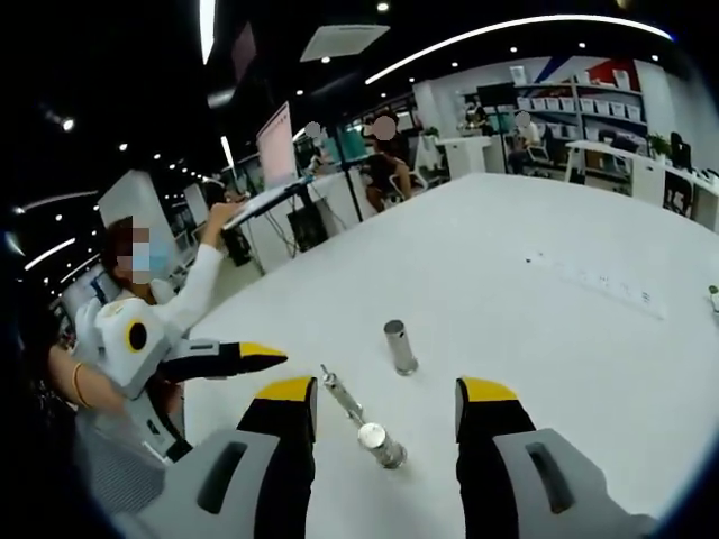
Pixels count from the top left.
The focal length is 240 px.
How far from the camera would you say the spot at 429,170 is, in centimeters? Maybe 334 cm.
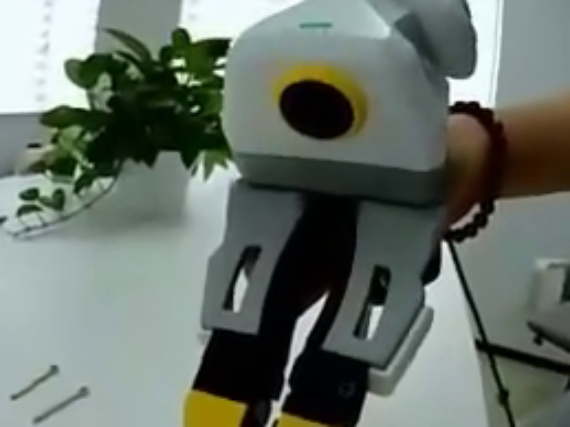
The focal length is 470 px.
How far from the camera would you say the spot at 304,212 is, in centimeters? Maybe 17 cm.
